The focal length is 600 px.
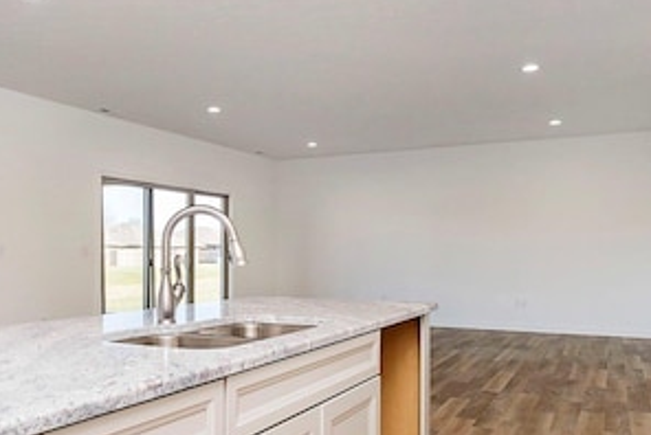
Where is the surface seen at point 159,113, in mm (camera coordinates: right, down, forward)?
(-1802, -1108, 6406)

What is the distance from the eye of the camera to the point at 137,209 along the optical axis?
7151mm

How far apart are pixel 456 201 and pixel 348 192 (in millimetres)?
1704

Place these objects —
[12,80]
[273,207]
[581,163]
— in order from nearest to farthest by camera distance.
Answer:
[12,80]
[581,163]
[273,207]

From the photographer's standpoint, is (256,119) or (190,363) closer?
(190,363)

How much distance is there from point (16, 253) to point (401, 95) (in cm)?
393

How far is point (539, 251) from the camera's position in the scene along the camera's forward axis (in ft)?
26.6

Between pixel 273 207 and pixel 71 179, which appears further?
pixel 273 207

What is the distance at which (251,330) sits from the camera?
2128 mm

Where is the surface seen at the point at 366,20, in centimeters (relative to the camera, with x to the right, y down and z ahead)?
(25, -124, 389)

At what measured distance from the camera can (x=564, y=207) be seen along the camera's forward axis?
801 centimetres

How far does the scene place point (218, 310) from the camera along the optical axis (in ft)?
7.82

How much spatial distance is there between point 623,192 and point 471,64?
156 inches

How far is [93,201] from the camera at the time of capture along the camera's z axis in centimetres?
636

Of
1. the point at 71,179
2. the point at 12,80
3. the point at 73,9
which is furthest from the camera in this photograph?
the point at 71,179

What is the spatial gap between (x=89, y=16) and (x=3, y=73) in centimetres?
170

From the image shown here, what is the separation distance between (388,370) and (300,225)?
7249mm

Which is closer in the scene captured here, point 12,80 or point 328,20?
point 328,20

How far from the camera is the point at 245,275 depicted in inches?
351

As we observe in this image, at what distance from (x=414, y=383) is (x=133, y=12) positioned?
9.04 feet

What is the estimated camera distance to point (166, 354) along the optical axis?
1326 mm

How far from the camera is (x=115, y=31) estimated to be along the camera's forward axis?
4006mm

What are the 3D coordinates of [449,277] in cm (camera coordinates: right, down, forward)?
(176, 89, 864)
